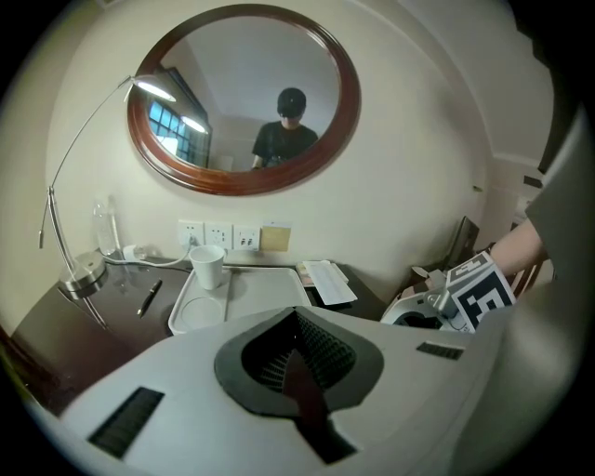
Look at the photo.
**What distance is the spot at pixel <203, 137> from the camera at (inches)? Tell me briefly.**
The camera sees the spot at pixel <203, 137> at a depth of 12.3 inches.

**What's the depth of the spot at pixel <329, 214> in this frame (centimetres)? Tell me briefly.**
The spot at pixel <329, 214> has a depth from the camera of 52.0 centimetres.

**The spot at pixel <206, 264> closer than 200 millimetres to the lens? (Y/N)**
N

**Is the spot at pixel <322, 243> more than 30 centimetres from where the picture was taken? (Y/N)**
Y

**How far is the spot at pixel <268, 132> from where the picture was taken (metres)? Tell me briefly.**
The z-distance from the camera to the spot at pixel <268, 132> is 0.358 metres.

